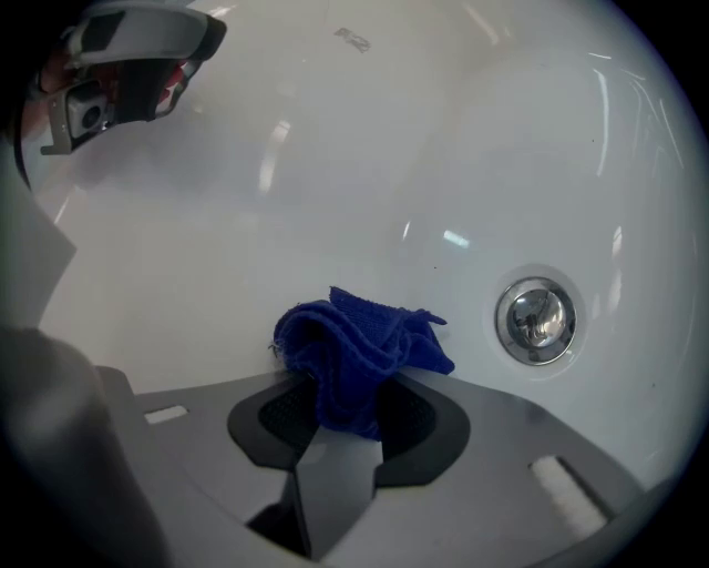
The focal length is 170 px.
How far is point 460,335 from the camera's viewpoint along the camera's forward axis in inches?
5.33

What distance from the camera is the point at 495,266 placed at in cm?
13.3

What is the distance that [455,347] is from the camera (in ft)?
0.439

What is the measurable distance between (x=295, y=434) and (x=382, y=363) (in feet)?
0.214

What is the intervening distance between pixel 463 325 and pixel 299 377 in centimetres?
14.2

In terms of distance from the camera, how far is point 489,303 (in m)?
0.130

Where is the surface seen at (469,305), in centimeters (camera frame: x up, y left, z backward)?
(-2.2, -10.8, -13.9)

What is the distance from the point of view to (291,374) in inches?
3.37

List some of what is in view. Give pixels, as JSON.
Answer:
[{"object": "drain", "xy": [535, 321]}, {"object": "blue cloth", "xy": [359, 350]}]

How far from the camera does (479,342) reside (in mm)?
124

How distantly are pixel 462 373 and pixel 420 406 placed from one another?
96 millimetres

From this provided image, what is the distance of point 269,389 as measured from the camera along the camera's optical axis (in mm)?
67

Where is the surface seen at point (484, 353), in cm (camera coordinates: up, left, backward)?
(-6.2, -11.4, -11.9)

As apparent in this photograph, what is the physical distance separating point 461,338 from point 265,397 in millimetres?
155

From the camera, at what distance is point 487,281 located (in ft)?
0.439
